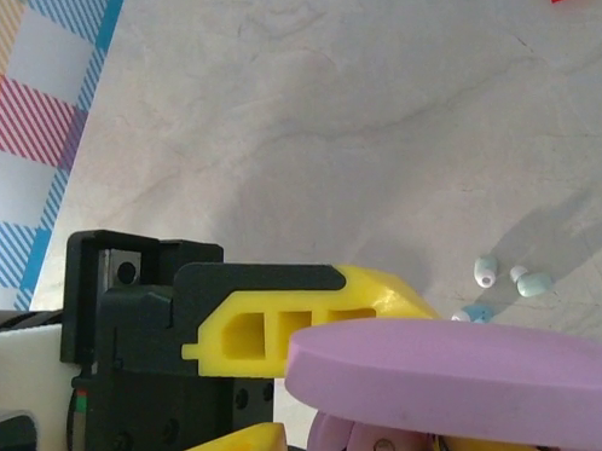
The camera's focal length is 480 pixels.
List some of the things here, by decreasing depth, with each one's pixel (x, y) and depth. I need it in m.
small light blue object: [476, 313]; 0.329 m
small white plastic piece: [485, 269]; 0.323 m
small light blue object: [528, 284]; 0.311 m

